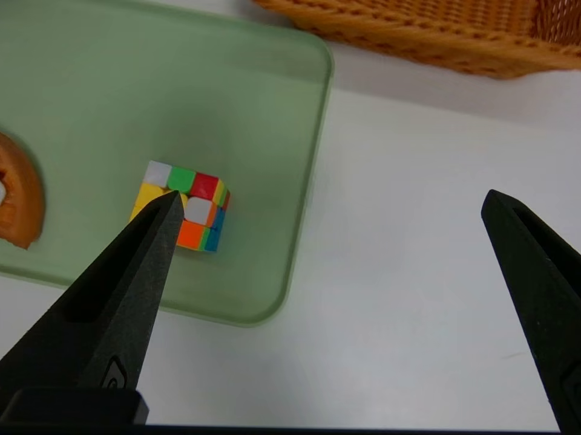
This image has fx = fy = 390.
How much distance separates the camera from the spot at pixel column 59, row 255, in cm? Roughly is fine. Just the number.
34
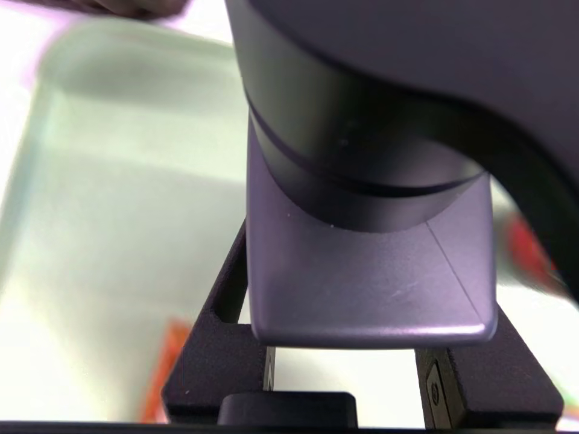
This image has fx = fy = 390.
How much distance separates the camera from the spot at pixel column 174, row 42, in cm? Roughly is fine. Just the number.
22
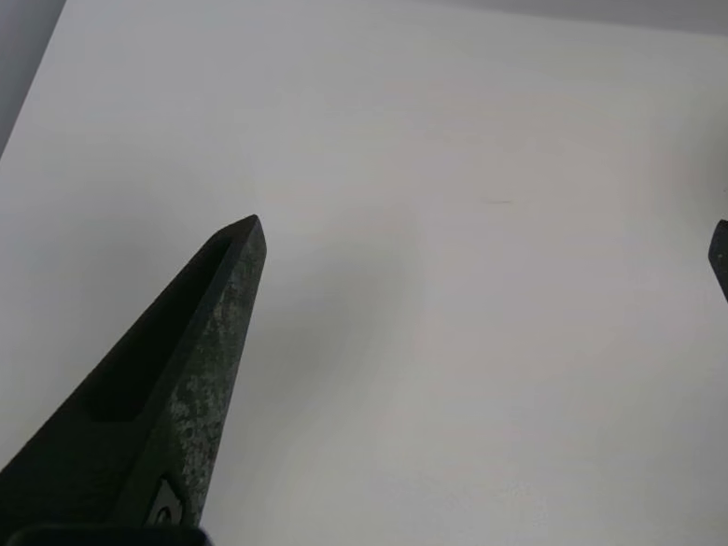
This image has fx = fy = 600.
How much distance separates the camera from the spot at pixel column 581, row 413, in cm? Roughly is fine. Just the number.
28
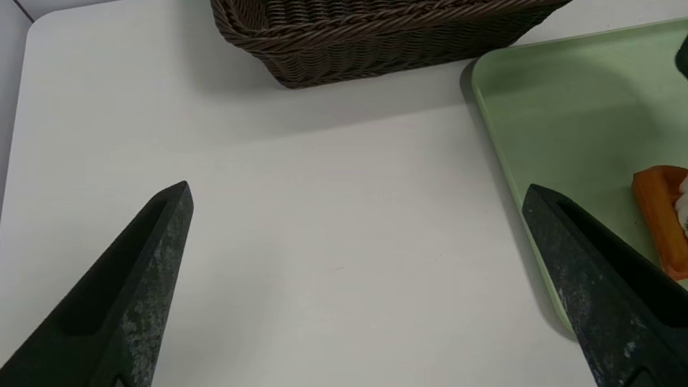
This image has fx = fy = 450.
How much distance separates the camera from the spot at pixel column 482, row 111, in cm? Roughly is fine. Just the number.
40
